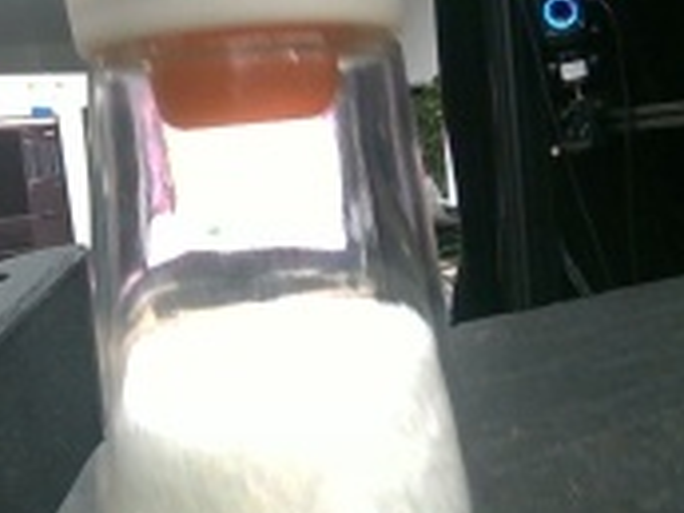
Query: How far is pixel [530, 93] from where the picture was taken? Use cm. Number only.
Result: 150.4
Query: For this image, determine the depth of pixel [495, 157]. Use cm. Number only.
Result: 156.0
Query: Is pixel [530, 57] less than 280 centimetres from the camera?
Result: yes
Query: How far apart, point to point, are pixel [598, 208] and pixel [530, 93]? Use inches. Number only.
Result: 9.5
